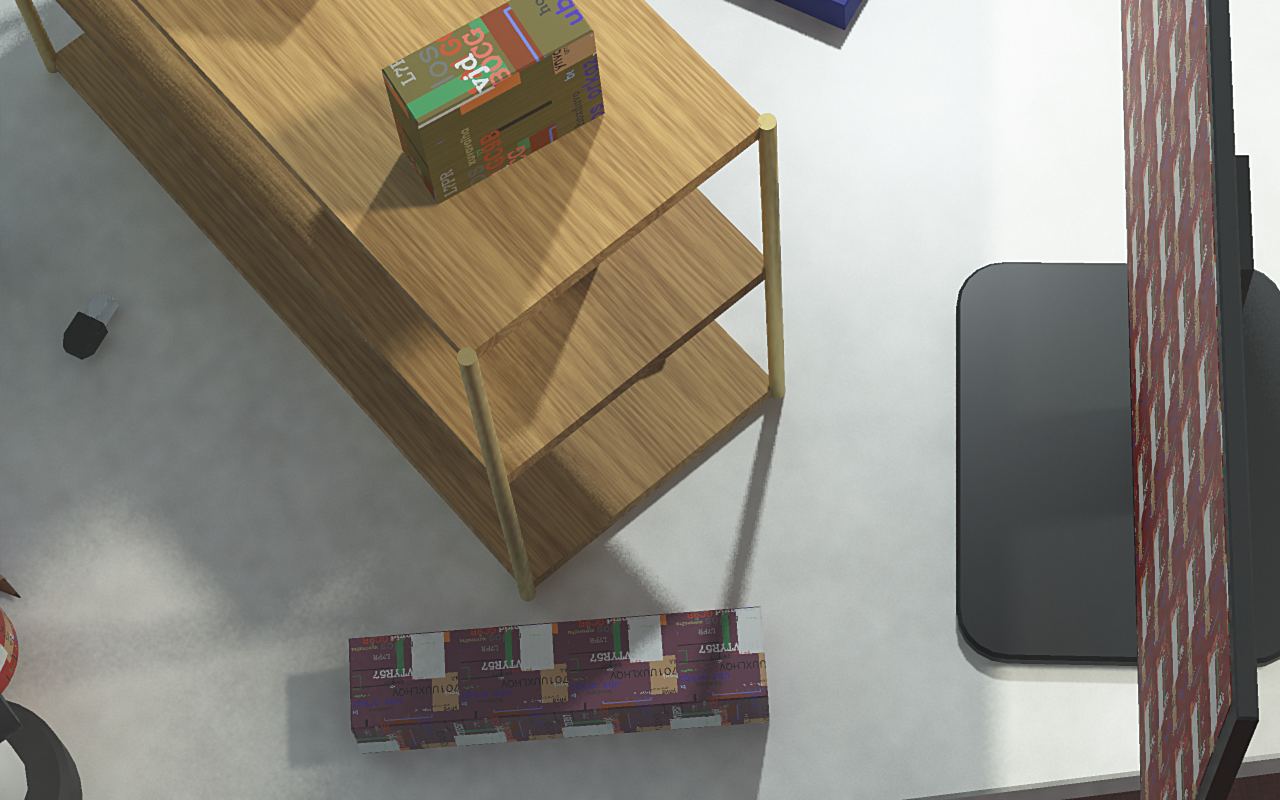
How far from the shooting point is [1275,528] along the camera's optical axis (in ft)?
5.07

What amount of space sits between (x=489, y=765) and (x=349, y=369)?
0.745 ft

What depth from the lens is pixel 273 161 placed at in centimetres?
150.2

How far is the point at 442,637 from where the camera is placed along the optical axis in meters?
1.51

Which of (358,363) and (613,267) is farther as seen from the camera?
(358,363)

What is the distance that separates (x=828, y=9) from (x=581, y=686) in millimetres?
414

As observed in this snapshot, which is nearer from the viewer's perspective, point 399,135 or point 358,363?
point 399,135

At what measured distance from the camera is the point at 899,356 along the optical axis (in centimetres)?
160.5

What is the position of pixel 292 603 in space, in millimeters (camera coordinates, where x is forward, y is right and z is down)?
(1569, -177, 104)

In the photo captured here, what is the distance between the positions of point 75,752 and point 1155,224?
597 mm

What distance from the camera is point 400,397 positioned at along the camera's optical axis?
1.60 meters

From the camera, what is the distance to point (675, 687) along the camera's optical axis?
4.910 ft

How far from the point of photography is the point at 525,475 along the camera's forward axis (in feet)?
5.18

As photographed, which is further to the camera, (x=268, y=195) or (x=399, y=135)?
(x=268, y=195)

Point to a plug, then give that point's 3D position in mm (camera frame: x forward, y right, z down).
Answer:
[89, 327], at (1626, -291, -38)

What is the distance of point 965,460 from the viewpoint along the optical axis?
1569 mm

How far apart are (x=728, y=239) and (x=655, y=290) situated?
4.4cm

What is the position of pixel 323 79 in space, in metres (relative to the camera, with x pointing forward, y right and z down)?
(1.358, -0.140, -0.141)
